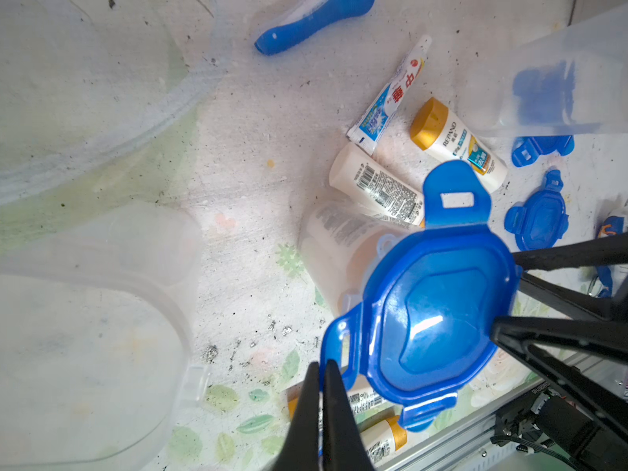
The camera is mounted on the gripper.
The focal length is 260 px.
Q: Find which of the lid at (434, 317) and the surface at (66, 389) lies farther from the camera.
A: surface at (66, 389)
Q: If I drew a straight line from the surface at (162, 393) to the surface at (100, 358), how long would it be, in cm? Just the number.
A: 5.6
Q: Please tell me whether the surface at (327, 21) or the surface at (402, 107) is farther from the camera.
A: surface at (402, 107)
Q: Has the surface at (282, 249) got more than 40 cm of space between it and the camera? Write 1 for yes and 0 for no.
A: 0
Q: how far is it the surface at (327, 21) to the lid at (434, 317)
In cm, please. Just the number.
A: 20.7
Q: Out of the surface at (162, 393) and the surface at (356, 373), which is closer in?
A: surface at (356, 373)
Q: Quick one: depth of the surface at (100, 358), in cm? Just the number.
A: 21.4
